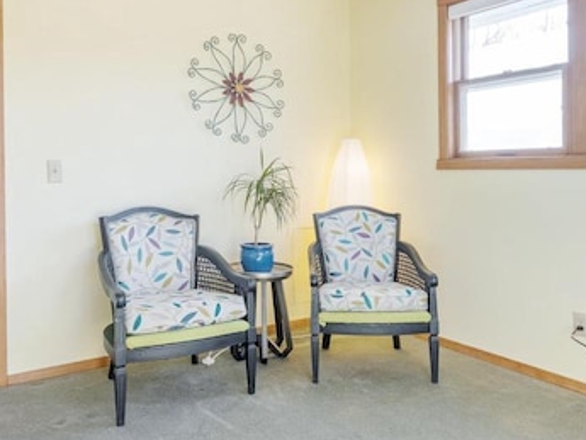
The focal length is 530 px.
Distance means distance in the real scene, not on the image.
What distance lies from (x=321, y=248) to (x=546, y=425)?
4.87ft

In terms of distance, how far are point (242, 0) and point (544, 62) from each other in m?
1.93

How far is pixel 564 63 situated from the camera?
108 inches

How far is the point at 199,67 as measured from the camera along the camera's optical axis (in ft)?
10.9

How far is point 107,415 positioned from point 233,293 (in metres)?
0.81

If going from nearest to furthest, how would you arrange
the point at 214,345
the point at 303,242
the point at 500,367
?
the point at 214,345
the point at 500,367
the point at 303,242

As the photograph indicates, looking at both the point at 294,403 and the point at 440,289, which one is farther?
the point at 440,289

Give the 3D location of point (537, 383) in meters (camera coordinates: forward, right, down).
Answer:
(2.86, 1.29, 0.86)

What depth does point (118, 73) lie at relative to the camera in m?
3.03

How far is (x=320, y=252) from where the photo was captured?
10.8 feet

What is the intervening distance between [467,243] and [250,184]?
1444 mm

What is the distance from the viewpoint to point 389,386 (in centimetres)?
282

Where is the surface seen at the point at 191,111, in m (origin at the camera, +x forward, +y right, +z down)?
(3.31, -0.64, -0.69)

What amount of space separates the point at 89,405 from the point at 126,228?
0.89 meters

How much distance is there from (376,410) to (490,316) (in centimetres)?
105

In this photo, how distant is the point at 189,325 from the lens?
8.26 ft

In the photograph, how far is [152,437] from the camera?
89.5 inches

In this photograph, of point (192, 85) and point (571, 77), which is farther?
point (192, 85)

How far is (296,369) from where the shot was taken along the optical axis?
305cm

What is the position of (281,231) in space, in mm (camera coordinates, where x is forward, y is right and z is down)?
(3766, -84, 77)

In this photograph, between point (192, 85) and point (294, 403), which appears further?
point (192, 85)

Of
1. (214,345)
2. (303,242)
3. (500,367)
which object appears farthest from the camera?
(303,242)

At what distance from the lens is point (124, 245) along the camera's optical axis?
2.88 metres
